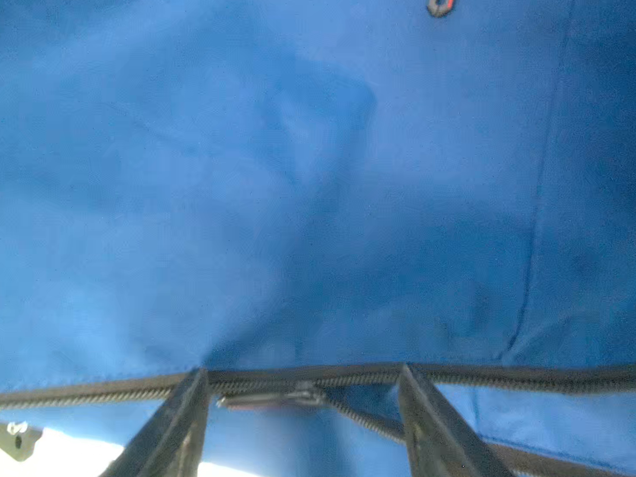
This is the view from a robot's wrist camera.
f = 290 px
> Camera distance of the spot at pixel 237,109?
Estimated at 4.1 in.
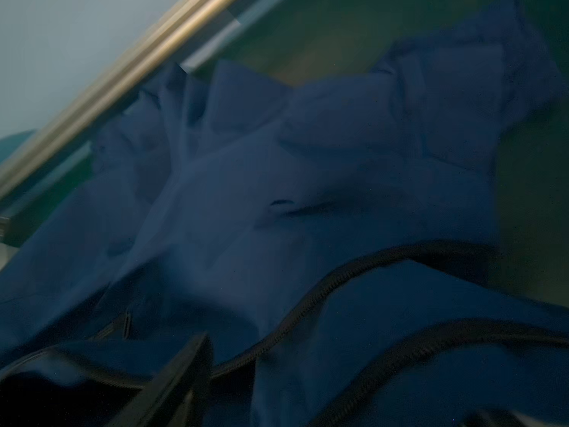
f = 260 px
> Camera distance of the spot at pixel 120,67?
Estimated at 16.8 in.
